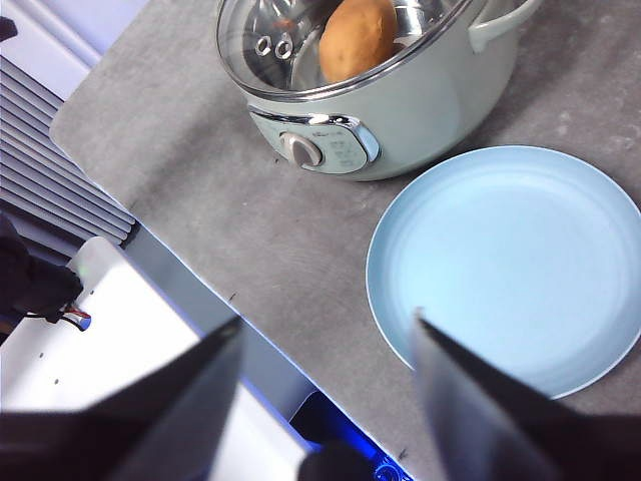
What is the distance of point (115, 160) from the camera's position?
627 millimetres

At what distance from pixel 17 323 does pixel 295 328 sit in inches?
15.74

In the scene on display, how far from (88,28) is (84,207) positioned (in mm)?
570

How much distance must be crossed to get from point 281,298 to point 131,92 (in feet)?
1.48

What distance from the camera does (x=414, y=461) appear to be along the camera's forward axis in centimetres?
32.5

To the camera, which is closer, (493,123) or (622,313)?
(622,313)

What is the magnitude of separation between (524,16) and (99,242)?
51.1cm

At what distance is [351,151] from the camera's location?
0.36m

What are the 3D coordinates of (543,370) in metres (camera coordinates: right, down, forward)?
(0.145, 0.089, 0.307)

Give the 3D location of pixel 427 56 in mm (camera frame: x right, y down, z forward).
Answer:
(67, -124, 306)

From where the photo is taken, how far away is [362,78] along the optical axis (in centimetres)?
31.1

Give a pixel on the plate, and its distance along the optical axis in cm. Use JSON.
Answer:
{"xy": [511, 265], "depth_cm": 34.6}

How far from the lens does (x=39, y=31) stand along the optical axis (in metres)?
1.22

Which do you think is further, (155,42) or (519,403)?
(155,42)

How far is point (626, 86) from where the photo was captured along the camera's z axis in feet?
1.21

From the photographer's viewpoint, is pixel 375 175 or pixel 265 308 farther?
pixel 265 308

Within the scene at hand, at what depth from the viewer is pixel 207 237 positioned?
0.50 metres

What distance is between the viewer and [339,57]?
38.4 centimetres
